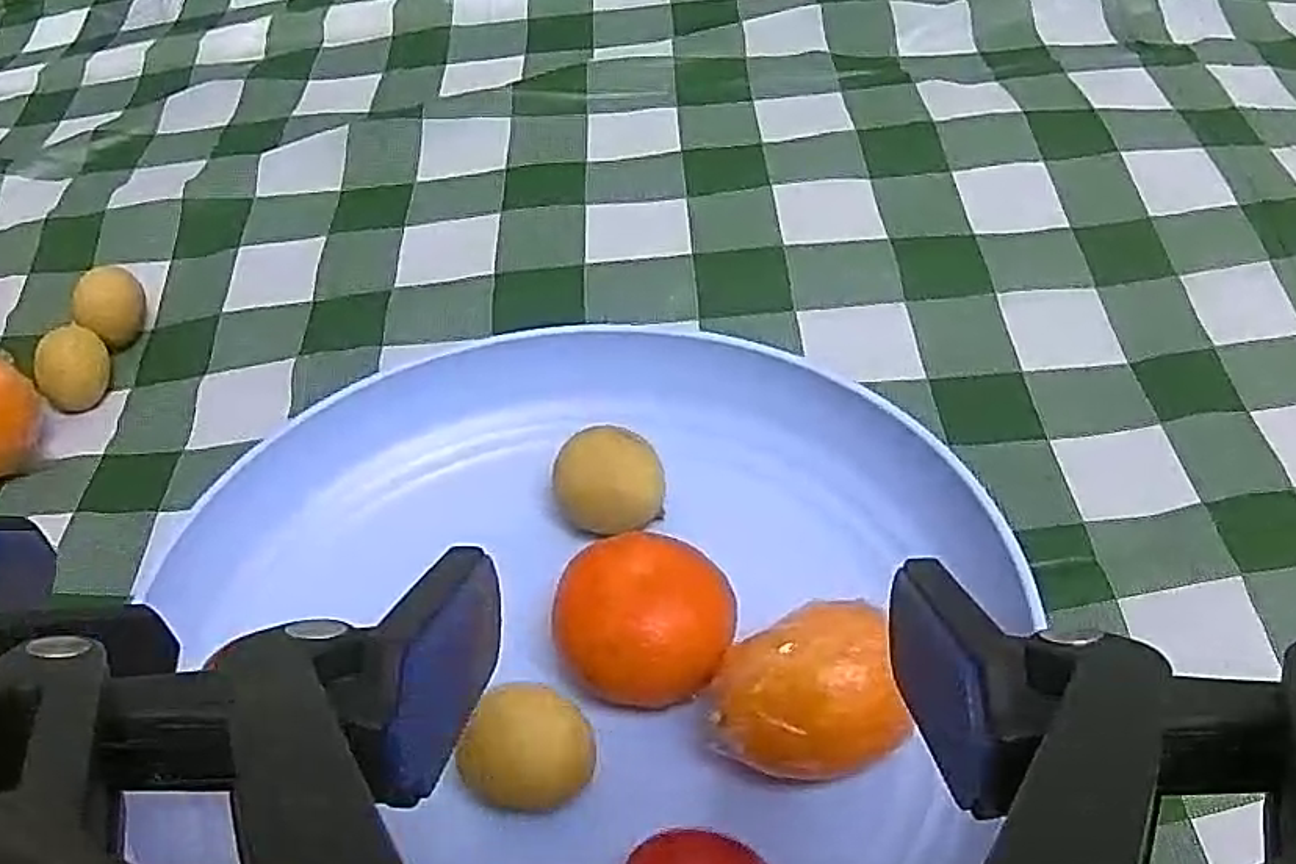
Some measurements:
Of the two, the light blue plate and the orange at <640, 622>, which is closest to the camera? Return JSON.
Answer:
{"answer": "orange"}
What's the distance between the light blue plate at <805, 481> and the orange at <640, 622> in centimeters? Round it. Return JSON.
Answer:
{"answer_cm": 7}
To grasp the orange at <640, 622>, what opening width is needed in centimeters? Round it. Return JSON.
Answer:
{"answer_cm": 4}
